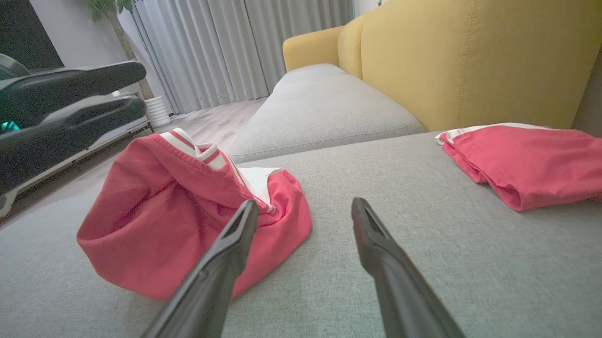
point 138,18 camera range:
303.9 centimeters
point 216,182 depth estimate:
17.6 centimeters
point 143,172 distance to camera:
17.9 centimeters
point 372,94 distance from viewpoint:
81.8 centimeters
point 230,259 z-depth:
7.8 centimeters
